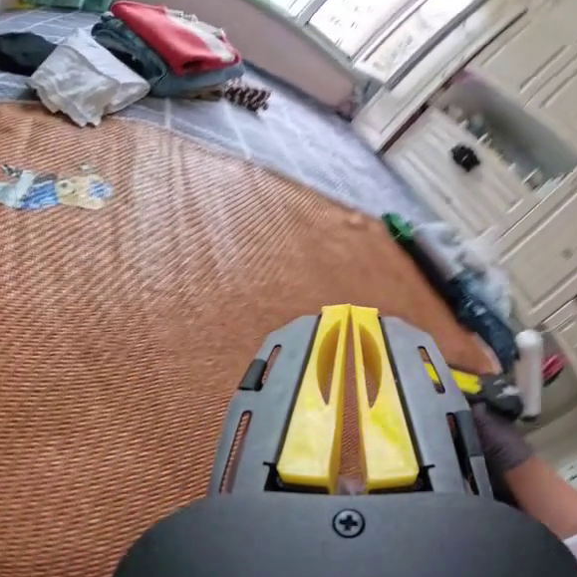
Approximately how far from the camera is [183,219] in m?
0.48

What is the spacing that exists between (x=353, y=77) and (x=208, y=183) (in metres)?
3.06

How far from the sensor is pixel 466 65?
1812mm

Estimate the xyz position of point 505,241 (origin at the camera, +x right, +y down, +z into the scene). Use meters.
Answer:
(1.611, -0.390, 1.687)

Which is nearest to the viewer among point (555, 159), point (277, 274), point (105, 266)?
point (105, 266)

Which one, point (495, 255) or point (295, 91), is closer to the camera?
point (495, 255)

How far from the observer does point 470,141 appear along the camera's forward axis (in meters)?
1.90

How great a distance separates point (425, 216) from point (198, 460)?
2401 mm

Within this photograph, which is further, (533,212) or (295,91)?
(295,91)

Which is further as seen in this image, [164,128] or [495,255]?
[495,255]

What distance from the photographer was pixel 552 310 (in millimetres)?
1398

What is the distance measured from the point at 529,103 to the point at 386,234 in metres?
2.02

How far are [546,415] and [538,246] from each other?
1.54 metres

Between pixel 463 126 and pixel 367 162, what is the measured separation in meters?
1.02

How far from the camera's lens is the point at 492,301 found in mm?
1273

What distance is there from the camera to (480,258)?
1636mm

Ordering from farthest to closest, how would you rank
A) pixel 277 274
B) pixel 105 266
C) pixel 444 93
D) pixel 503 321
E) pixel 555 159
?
pixel 444 93 > pixel 555 159 > pixel 503 321 > pixel 277 274 > pixel 105 266

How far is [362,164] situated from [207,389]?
83.55 inches

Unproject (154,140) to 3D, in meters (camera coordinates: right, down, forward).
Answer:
(-0.325, -0.342, 0.586)

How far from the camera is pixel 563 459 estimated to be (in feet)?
3.86

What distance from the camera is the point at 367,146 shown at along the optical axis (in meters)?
2.55

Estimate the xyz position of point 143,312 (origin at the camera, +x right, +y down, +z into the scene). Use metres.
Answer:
(-0.178, 0.026, 0.324)

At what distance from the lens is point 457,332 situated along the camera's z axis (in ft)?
3.12
